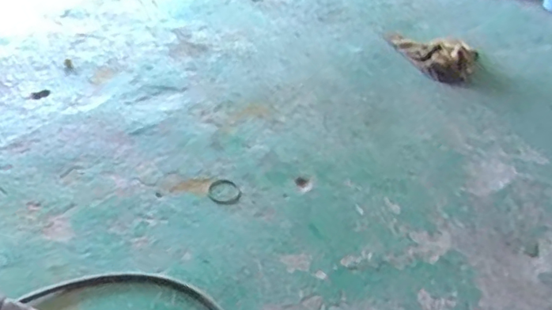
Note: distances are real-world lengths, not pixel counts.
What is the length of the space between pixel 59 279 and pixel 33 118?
0.57m

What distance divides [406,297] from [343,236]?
19.7 cm

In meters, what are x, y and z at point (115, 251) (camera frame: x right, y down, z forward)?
(-0.345, 0.209, 1.145)

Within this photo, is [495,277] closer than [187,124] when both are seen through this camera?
Yes

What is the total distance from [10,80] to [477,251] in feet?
4.56

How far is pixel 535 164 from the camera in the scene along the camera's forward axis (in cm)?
148.6

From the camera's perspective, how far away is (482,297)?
3.745ft

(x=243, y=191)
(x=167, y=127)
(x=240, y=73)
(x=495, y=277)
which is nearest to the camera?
(x=495, y=277)

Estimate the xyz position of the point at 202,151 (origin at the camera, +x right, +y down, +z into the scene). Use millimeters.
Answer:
(-198, -10, 1427)

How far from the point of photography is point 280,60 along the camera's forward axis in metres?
1.75

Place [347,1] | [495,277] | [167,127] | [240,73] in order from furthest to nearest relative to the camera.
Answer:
[347,1] → [240,73] → [167,127] → [495,277]

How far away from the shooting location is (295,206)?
1284mm

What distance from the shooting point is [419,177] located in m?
1.39

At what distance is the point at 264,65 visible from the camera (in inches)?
68.13

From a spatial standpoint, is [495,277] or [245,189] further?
[245,189]

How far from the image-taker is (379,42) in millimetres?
1900

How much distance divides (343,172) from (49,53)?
1.04 meters

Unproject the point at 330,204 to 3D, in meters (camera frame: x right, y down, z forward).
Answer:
(0.132, 0.119, 1.277)

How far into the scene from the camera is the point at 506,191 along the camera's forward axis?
1355 mm

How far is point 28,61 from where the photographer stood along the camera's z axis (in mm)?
1682

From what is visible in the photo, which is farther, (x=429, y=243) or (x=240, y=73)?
(x=240, y=73)

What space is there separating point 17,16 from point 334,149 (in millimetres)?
1268

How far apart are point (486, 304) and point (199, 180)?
714 millimetres
